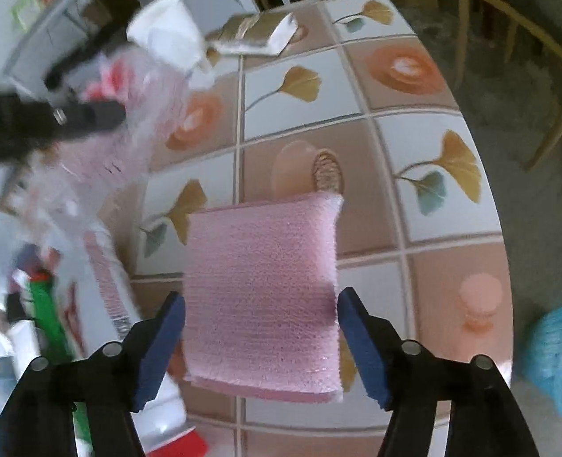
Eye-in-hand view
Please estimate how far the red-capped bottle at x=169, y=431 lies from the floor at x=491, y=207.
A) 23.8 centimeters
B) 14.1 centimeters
A
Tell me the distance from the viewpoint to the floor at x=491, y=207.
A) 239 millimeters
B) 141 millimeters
B
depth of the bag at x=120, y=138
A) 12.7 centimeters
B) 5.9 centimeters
A
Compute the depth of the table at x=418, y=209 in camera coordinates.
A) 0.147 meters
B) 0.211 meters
A
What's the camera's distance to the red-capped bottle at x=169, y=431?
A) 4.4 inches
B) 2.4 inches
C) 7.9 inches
A
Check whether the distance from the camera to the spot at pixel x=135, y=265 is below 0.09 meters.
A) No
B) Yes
A
